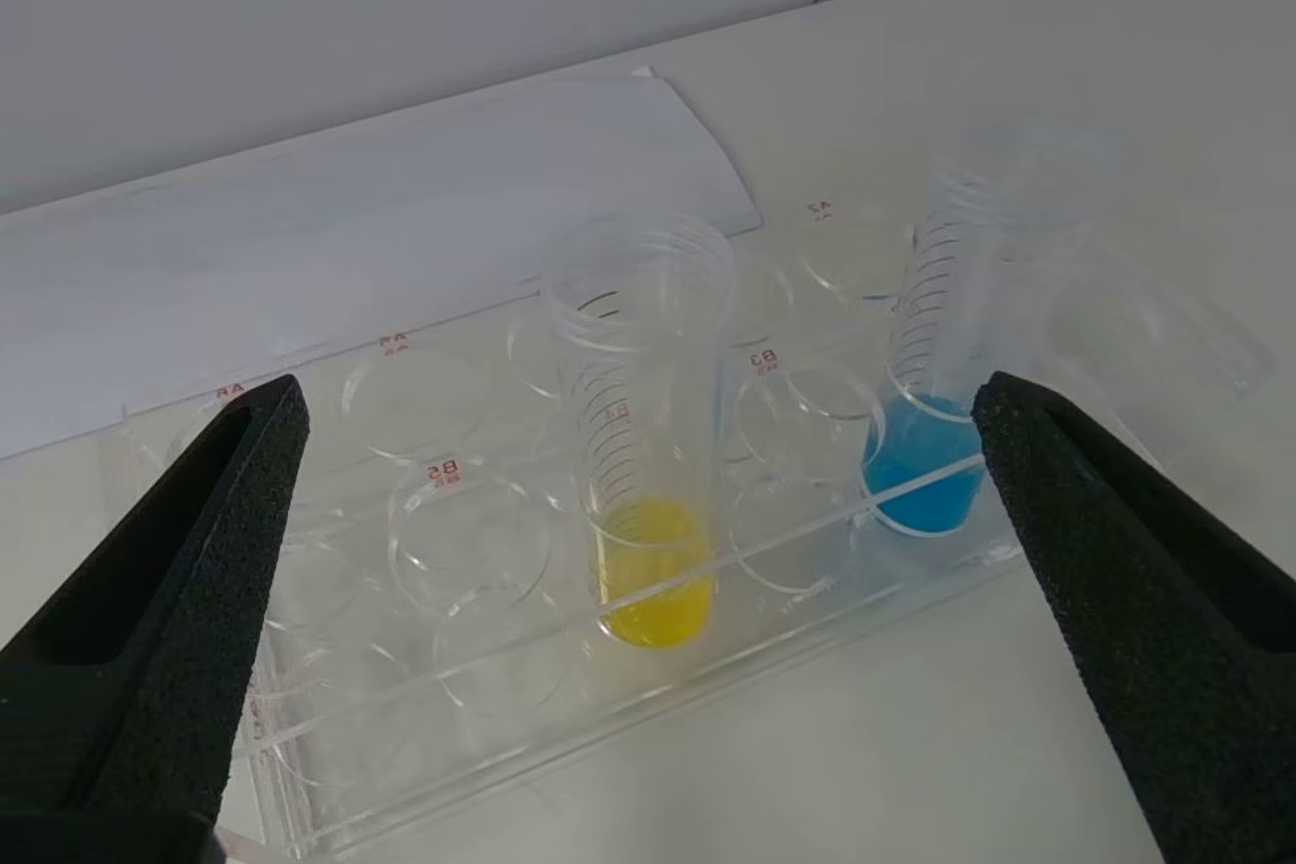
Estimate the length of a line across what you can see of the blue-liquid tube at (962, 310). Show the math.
True size ≈ 2.8 cm
Edge pixels: (902, 291), (1043, 336)
Apparent size = √((1043 - 902)² + (336 - 291)²) = 148 px
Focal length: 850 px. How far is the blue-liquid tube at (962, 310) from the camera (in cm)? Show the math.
Depth = focal length · true size / apparent size = 850 · 2.8 / 148 = 16.1 cm
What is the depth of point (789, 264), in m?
0.30
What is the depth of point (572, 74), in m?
0.35
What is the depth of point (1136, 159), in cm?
32.7
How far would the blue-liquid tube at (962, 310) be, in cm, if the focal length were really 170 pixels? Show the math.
Depth = focal length · true size / apparent size = 170 · 2.8 / 148 = 3.2 cm
